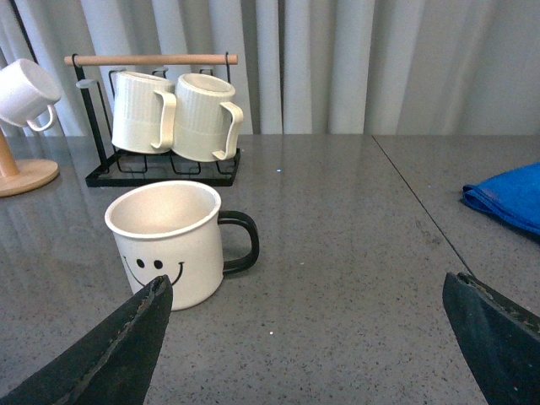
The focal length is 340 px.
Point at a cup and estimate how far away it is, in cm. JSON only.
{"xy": [164, 223], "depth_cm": 32.9}
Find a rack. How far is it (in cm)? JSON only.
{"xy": [122, 169], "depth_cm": 56.1}
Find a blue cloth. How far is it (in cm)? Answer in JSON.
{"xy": [509, 196], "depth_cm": 42.5}
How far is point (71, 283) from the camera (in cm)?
32.7
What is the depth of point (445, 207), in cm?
44.7
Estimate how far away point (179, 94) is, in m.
0.426
